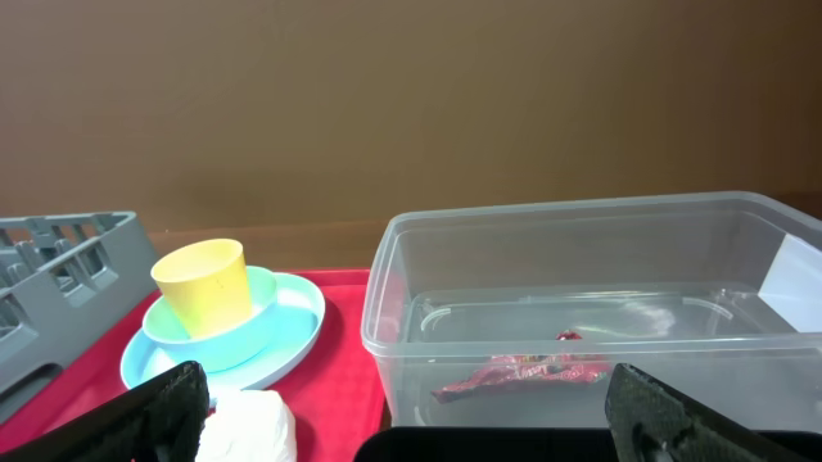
> closest to fingertips? the bowl @ column 221, row 350 / the blue plate @ column 298, row 309
bowl
> Advance the TCP 0.1 meters along its approach direction: would it remain short of the yellow cup @ column 201, row 277?
yes
> Lateral shift needed to align the end effector with the yellow cup @ column 201, row 277 (metres)? Just the number. Positive means left.
+0.168
